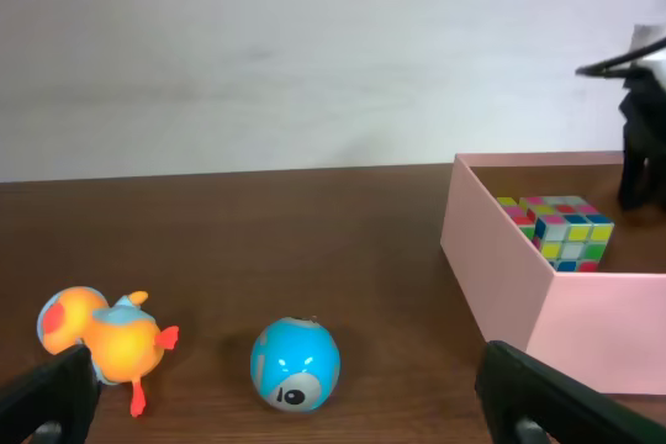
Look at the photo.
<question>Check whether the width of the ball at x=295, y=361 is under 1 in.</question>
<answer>No</answer>
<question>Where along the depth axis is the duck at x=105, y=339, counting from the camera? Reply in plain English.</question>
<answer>The estimated depth of the duck at x=105, y=339 from the camera is 27.0 cm.</answer>
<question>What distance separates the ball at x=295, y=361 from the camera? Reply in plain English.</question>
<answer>The camera sees the ball at x=295, y=361 at a depth of 24.1 cm.</answer>
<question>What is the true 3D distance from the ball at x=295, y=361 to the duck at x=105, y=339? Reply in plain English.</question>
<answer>Straight-line distance, the ball at x=295, y=361 to the duck at x=105, y=339: 13.2 cm.</answer>
